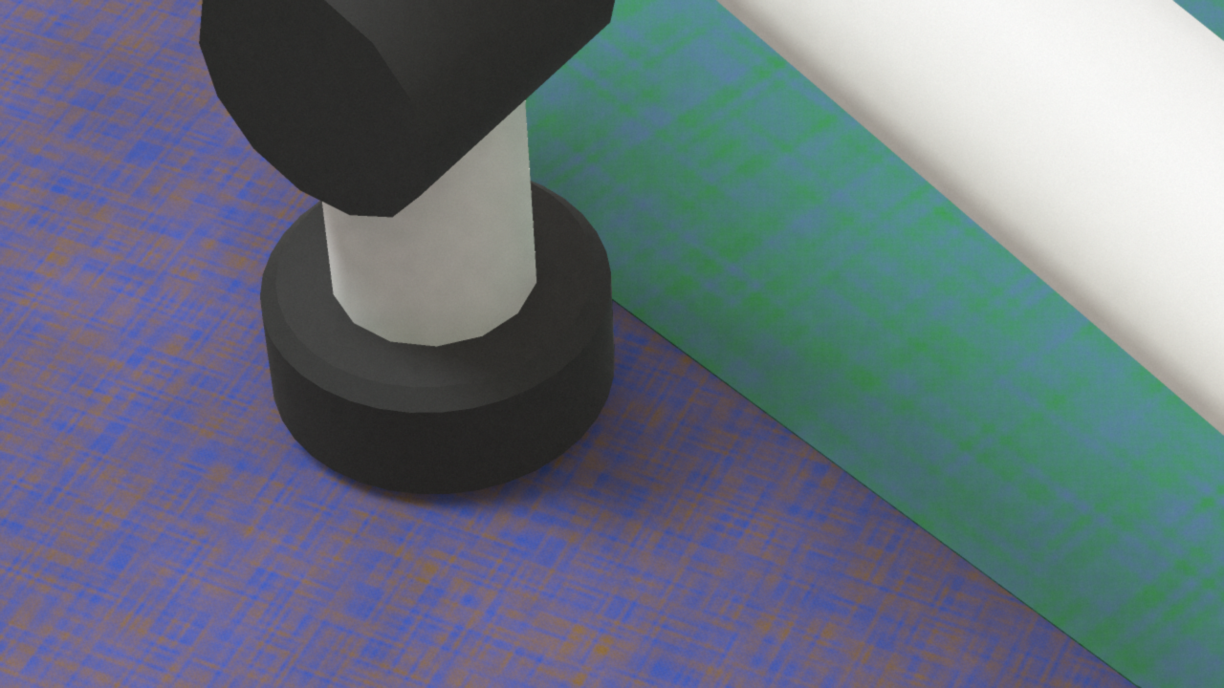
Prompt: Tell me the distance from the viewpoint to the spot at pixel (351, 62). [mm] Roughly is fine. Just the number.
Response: 723

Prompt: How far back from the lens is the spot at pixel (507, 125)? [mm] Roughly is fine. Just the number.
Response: 764

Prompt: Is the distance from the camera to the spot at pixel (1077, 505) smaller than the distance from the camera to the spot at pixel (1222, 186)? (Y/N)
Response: N

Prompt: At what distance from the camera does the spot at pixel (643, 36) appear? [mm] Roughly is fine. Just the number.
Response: 920

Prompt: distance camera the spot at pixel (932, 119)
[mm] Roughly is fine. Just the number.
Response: 555

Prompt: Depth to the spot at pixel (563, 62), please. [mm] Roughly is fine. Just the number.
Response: 763

